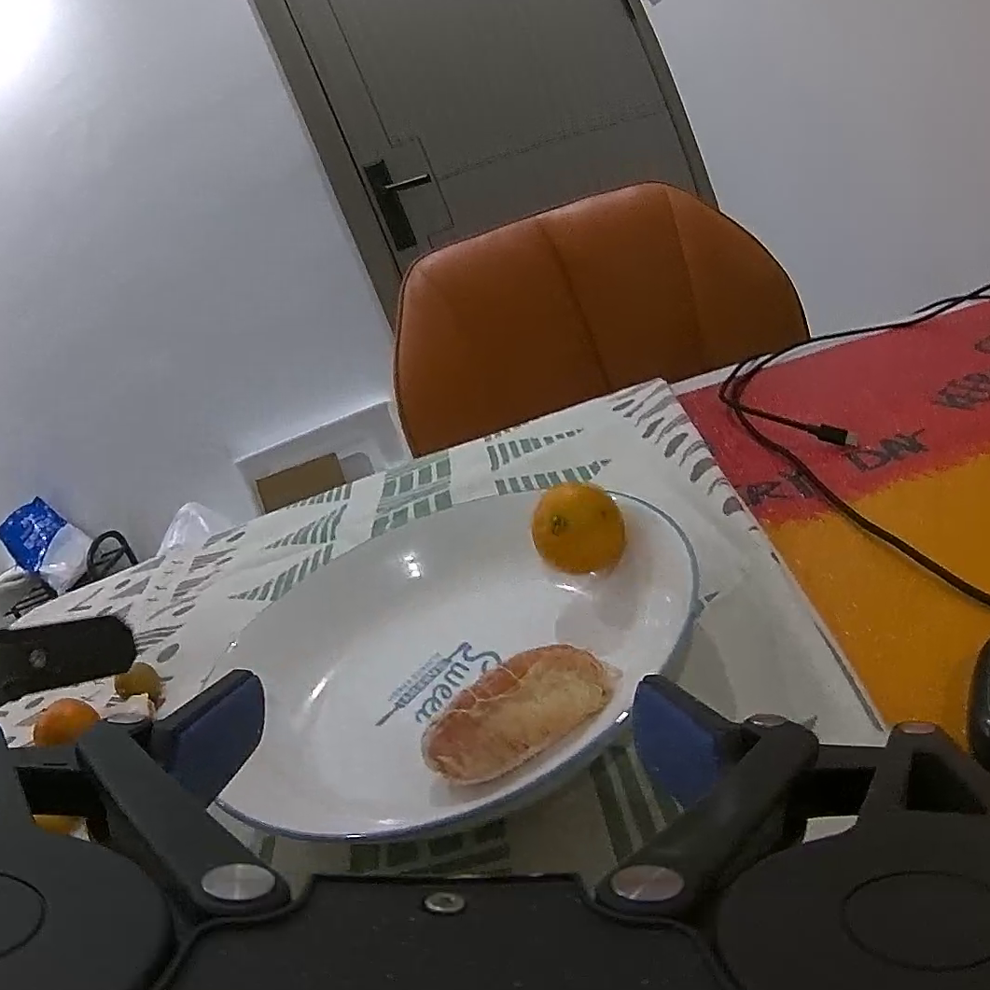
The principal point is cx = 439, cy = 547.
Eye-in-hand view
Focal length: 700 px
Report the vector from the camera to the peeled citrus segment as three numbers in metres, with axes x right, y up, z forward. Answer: [0.025, -0.066, 0.229]
